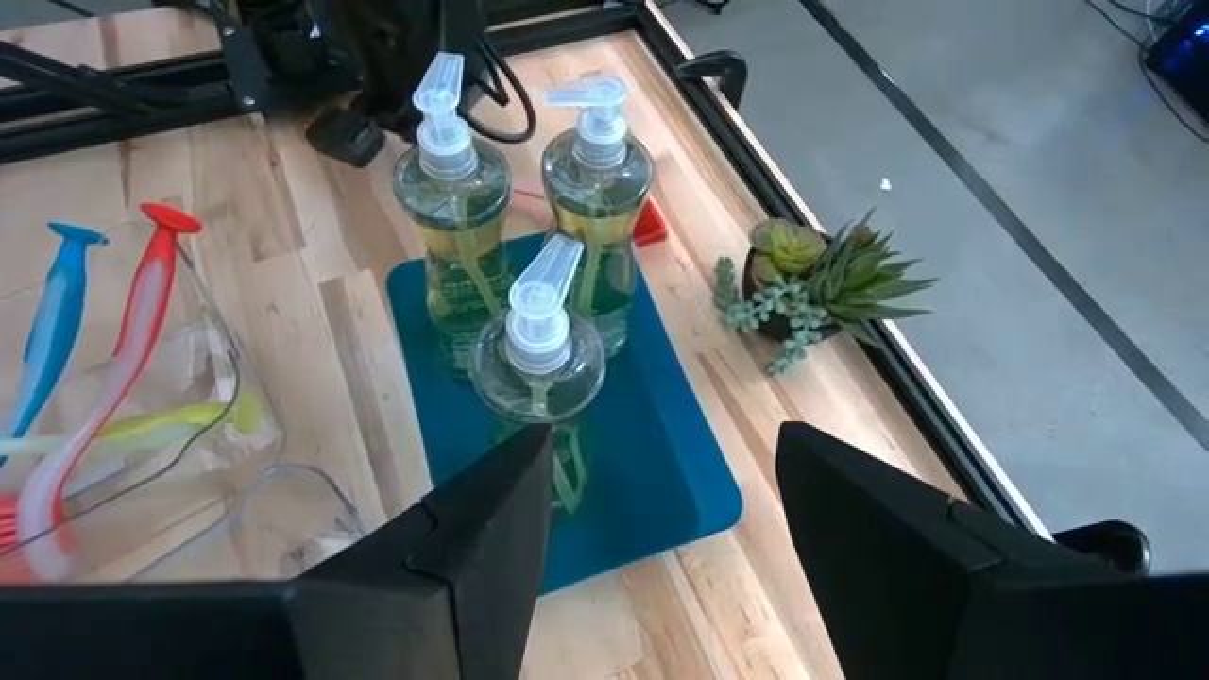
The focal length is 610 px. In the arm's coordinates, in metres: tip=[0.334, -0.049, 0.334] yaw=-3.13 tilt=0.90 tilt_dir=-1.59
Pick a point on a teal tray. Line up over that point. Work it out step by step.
Teal tray: at (662, 492)
Going straight down, the gripper lands at: (611, 630)
Offset right in the picture ~ 0.037 m
Offset up in the picture ~ 0.094 m
Picture right, in the arm's axes = (cos(yaw), sin(yaw)) = (cos(-3.13), sin(-3.13)) = (-1.000, -0.012)
Picture up, in the arm's axes = (-sin(yaw), cos(yaw)) = (0.012, -1.000)
Move = offset right * picture right + offset up * picture up = 0.037 * (-1.000, -0.012) + 0.094 * (0.012, -1.000) = (-0.036, -0.094) m
Target = tip + move = (0.334, -0.049) + (-0.036, -0.094) = (0.298, -0.143) m
Length of the move = sqrt((-0.036)**2 + (-0.094)**2) = 0.101 m
Lined up before moving (within 0.02 m)? 0.101 >= 0.02, so no
